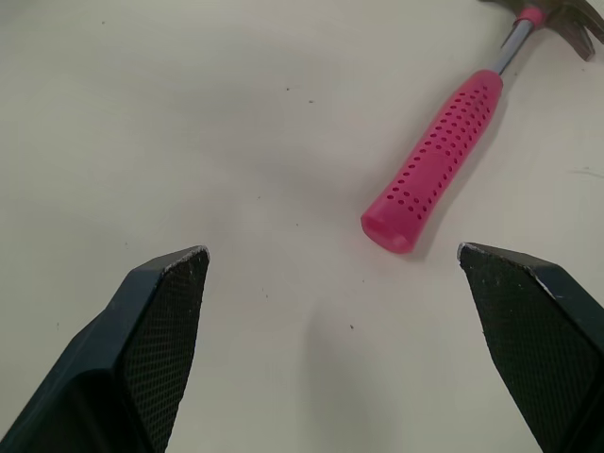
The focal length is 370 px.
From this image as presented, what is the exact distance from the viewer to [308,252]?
0.483 feet

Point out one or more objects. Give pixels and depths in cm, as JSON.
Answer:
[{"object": "hammer", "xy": [439, 160], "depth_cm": 14.9}]

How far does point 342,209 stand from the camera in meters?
0.154

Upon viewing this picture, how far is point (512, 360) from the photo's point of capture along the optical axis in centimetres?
7.7

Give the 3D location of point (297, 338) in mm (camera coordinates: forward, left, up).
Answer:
(133, 1, -40)

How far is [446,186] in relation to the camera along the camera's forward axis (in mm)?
151

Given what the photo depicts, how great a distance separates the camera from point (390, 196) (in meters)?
0.146

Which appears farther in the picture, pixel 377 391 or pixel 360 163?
pixel 360 163

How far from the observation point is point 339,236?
14.9cm

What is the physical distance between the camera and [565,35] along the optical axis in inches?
7.28

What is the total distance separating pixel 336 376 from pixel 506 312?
6.7 centimetres

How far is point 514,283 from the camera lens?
0.250 feet

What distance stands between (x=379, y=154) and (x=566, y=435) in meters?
0.123

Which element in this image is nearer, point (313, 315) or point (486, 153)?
point (313, 315)

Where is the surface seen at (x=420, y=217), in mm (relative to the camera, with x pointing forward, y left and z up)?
(143, -46, 4)

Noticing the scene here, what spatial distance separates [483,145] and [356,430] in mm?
129

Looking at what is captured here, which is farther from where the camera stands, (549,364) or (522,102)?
(522,102)

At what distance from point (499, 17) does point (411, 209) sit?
13.3 centimetres
